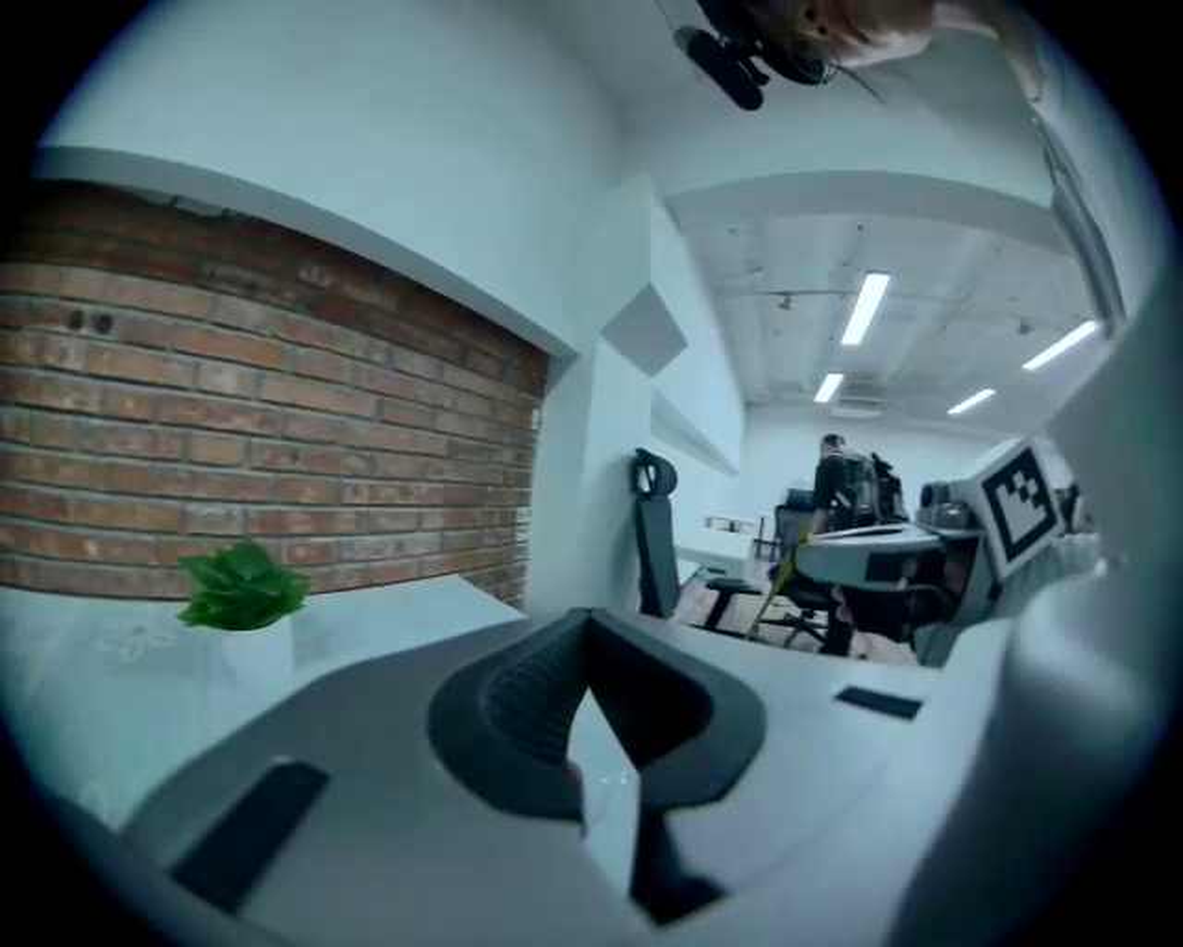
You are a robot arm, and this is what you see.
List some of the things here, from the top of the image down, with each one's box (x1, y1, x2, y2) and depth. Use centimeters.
- black office chair: [630, 448, 762, 638]; 89.9 cm
- black office chair: [762, 488, 834, 647]; 140.2 cm
- white desk: [675, 529, 752, 579]; 121.6 cm

